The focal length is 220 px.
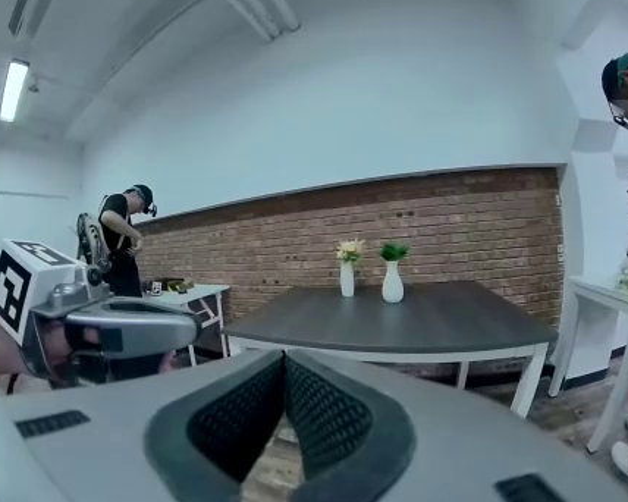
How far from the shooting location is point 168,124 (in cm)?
176.2

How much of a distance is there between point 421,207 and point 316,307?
895 mm

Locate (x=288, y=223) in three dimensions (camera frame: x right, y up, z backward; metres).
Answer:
(-0.186, 0.199, -1.603)

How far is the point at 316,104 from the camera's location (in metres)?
1.342

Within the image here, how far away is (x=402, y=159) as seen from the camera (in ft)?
4.006

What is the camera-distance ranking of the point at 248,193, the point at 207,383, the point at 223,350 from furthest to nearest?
the point at 223,350, the point at 248,193, the point at 207,383

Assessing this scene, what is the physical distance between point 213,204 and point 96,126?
3.280m

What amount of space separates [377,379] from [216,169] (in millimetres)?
1872

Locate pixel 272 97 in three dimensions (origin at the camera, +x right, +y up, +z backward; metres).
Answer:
(-0.287, 1.144, -1.425)

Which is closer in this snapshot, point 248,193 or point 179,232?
point 248,193

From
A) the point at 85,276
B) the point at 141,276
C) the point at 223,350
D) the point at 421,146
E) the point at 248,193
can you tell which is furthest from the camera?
the point at 141,276

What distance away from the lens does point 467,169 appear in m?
1.149

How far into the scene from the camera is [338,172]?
1339 millimetres

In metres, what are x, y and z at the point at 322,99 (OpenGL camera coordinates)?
(0.077, 1.025, -1.326)

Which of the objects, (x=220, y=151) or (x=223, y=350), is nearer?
(x=220, y=151)

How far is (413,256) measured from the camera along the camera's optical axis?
1.370m

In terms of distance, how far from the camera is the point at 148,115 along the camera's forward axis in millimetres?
1858

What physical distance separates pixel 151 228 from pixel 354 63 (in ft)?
8.202

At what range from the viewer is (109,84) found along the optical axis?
170.4 centimetres

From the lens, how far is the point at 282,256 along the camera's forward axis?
5.355ft

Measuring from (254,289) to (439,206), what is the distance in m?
1.453

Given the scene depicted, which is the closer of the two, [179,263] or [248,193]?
[248,193]

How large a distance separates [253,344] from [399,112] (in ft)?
4.888
